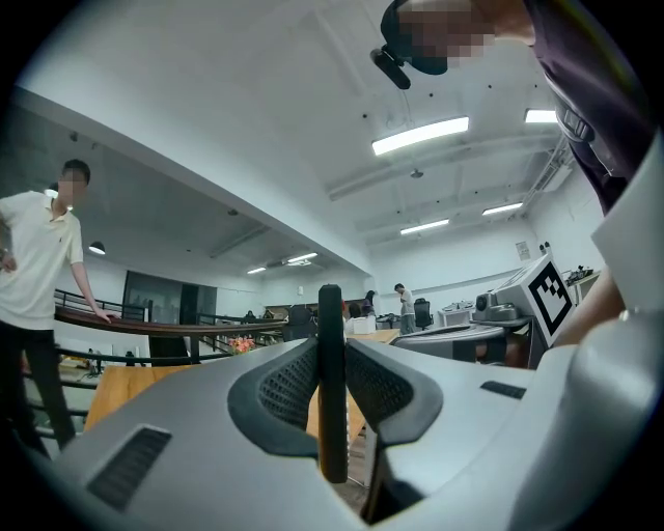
I need to know if point 260,234 is closer than 9 ft to the camera. True or false?
false
Distance of point 301,129 from the lens (feet)? Digits only.
7
the depth at point 280,164 (feet)? Digits only.
7
Depth check: which is nearer the camera, the remote control at 332,384 or point 327,228?
remote control at 332,384
